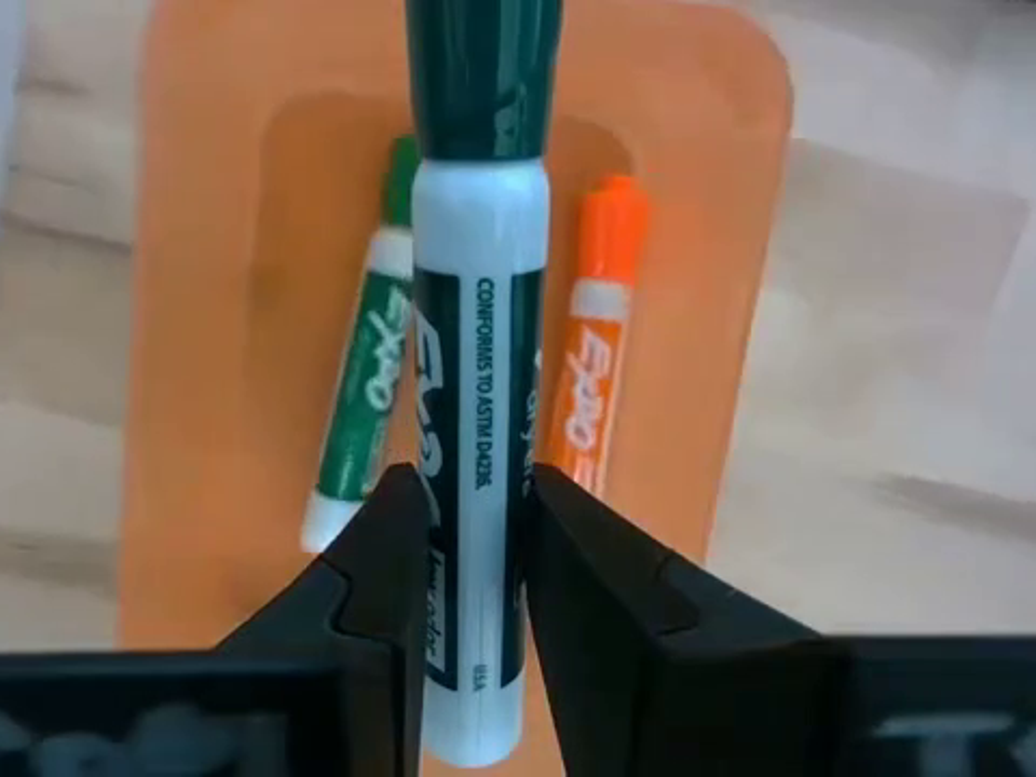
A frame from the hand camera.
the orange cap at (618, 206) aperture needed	18 mm
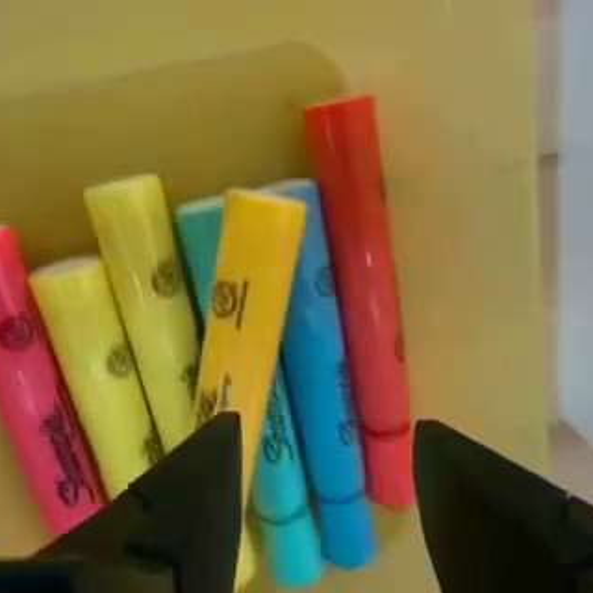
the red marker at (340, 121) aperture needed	16 mm
